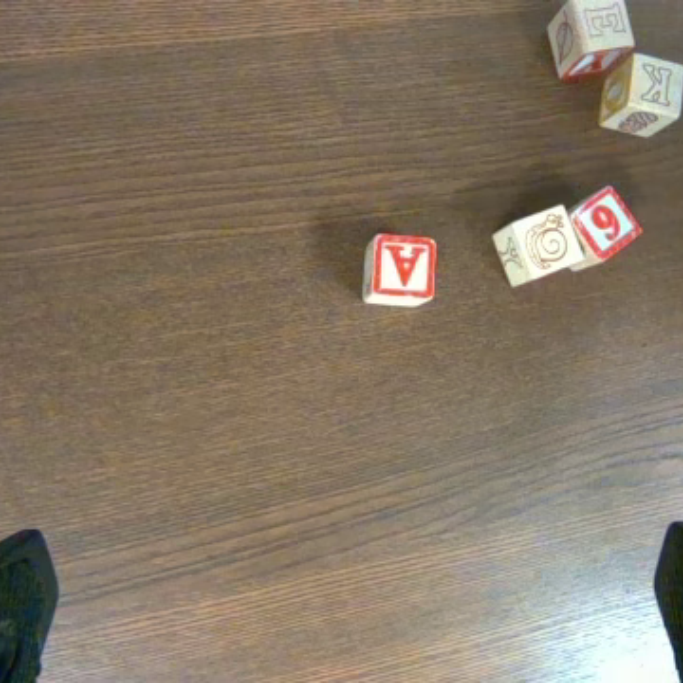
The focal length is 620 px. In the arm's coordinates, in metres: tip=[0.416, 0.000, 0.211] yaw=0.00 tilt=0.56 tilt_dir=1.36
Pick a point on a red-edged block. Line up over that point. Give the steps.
Red-edged block: pixel (399, 266)
Spot straight below the gripper: (300, 448)
Gap right in the picture ≈ 0.044 m
Gap up in the picture ≈ 0.088 m
Picture right, in the arm's axes = (cos(yaw), sin(yaw)) = (cos(0.00), sin(0.00)) = (1.000, 0.000)
Picture up, in the arm's axes = (-sin(yaw), cos(yaw)) = (0.000, 1.000)
Move = gap right * picture right + gap up * picture up = 0.044 * (1.000, 0.000) + 0.088 * (0.000, 1.000) = (0.044, 0.088) m
New position = tip + move = (0.416, 0.000) + (0.044, 0.088) = (0.460, 0.088) m
Distance to move = sqrt(0.044^2 + 0.088^2) = 0.098 m
Lined up to begin with (within 0.02 m)? 0.098 >= 0.02, so no
